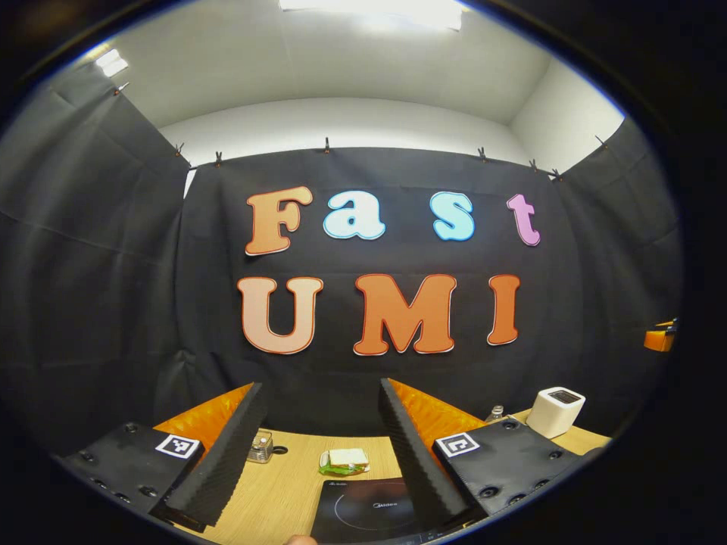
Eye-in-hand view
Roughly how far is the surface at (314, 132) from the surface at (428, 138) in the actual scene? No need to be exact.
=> 78 centimetres
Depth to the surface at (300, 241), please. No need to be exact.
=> 87 centimetres
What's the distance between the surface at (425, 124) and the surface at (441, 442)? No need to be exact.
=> 197 centimetres
